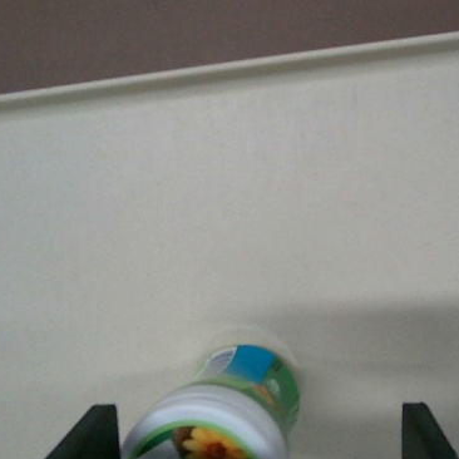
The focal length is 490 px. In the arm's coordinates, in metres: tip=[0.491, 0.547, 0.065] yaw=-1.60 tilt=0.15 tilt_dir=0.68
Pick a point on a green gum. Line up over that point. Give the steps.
Green gum: pixel (215, 454)
Going straight down, the gripper lands at: (263, 405)
Offset right in the picture ≈ -0.014 m
Offset up in the picture ≈ -0.011 m
Picture right, in the arm's axes = (cos(yaw), sin(yaw)) = (cos(-1.60), sin(-1.60)) = (-0.029, -1.000)
Picture up, in the arm's axes = (-sin(yaw), cos(yaw)) = (1.000, -0.029)
Move = offset right × picture right + offset up × picture up = -0.014 × (-0.029, -1.000) + (-0.011) × (1.000, -0.029) = (-0.011, 0.014) m
Goal = tip + move = (0.491, 0.547) + (-0.011, 0.014) = (0.480, 0.561) m
Distance to move = √((-0.011)² + 0.014²) = 0.018 m
Lined up before moving (within 0.02 m)? 0.018 < 0.02, so yes
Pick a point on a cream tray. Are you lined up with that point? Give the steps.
Cream tray: pixel (450, 191)
Going straight down, the gripper lands at: (263, 405)
Offset right in the picture ≈ 0.076 m
Offset up in the picture ≈ 0.074 m
Picture right, in the arm's axes = (cos(yaw), sin(yaw)) = (cos(-1.60), sin(-1.60)) = (-0.029, -1.000)
Picture up, in the arm's axes = (-sin(yaw), cos(yaw)) = (1.000, -0.029)
Move = offset right × picture right + offset up × picture up = 0.076 × (-0.029, -1.000) + 0.074 × (1.000, -0.029) = (0.072, -0.078) m
Goal = tip + move = (0.491, 0.547) + (0.072, -0.078) = (0.563, 0.469) m
Distance to move = √(0.072² + (-0.078)²) = 0.106 m
Lined up (within 0.02 m)? 0.106 ≥ 0.02, so no
